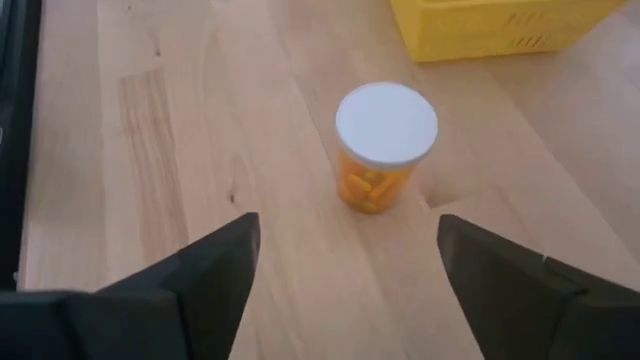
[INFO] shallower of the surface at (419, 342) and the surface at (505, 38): the surface at (419, 342)
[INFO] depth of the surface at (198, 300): 2.6 inches
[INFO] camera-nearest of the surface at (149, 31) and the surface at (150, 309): the surface at (150, 309)
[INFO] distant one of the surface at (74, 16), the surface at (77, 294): the surface at (74, 16)
